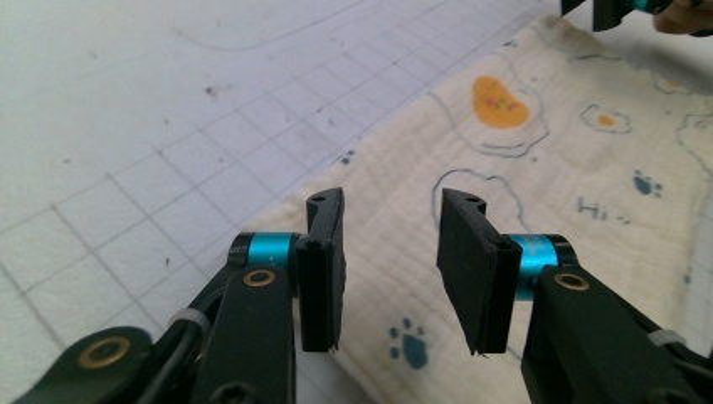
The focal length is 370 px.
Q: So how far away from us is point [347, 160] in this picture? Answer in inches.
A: 6.4 in.
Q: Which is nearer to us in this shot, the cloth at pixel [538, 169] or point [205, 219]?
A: Point [205, 219].
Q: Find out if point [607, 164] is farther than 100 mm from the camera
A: Yes.
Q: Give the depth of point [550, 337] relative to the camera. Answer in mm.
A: 63 mm.
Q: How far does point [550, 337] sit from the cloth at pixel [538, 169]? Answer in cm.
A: 15.2 cm.
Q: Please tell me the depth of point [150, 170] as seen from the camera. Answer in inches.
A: 5.6 in.
